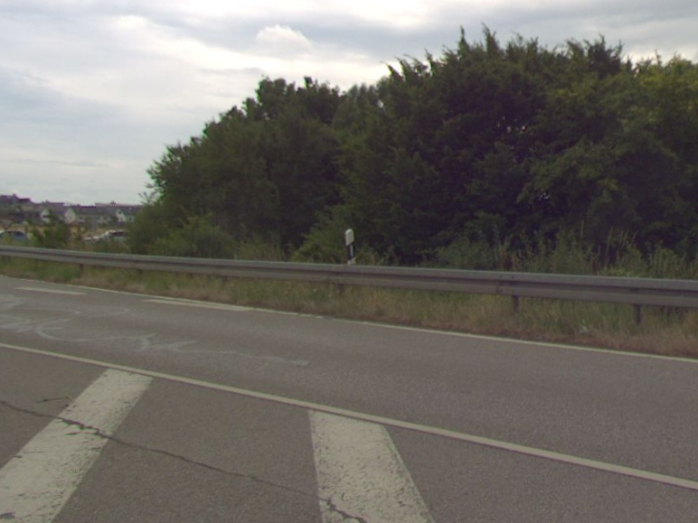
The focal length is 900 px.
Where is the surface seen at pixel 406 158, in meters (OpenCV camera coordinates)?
(1.51, -2.58, 23.13)

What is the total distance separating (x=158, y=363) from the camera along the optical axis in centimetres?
997

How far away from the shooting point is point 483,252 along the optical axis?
19156 mm

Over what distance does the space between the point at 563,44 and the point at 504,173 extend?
780cm

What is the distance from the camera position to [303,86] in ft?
162

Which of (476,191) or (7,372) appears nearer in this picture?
(7,372)

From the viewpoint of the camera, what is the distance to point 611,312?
1086 centimetres

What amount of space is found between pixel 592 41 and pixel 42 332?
19353 millimetres

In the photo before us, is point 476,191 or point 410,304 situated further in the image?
point 476,191

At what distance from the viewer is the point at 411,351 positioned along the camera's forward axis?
34.2 ft

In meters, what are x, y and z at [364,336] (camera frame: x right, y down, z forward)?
(0.23, 0.93, 11.71)

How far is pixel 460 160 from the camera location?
2199 centimetres

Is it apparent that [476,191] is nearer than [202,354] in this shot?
No

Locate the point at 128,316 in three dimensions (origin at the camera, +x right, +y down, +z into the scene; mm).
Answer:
(-3378, 826, 15067)

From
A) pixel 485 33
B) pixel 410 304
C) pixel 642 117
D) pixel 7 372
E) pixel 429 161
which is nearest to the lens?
pixel 7 372

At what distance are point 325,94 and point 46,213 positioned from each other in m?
17.3

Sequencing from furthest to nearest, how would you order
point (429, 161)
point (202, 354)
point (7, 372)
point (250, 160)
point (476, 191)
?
point (250, 160), point (429, 161), point (476, 191), point (202, 354), point (7, 372)

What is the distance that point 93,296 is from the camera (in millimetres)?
19549

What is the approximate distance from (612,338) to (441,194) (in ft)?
48.8

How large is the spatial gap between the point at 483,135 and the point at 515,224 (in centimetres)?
258

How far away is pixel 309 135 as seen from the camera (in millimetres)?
36485

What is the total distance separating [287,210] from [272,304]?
68.7 ft

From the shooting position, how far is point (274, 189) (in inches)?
1284
